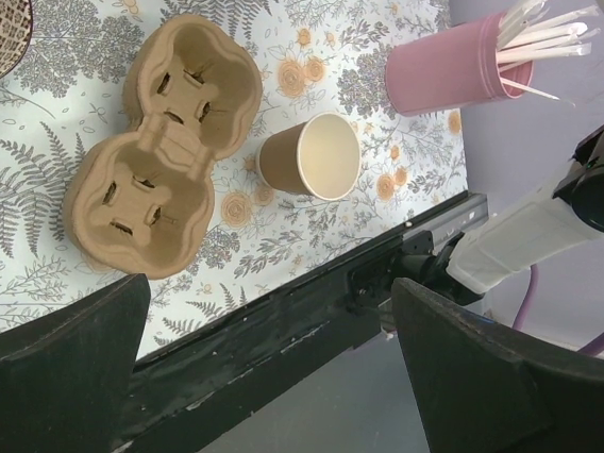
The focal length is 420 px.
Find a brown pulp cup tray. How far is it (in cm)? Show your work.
Position in the image: (139, 197)
Edge pixels: (110, 266), (225, 36)
Size in the image = sqrt((225 - 110)^2 + (266 - 36)^2) = 257 px
Actual size: about 21.1 cm
Depth = focal length * actual size / size in the image = 420 * 21.1 / 257 = 34.5 cm
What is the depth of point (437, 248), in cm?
71.9
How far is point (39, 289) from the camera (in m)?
0.352
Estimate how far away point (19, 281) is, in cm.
34.2
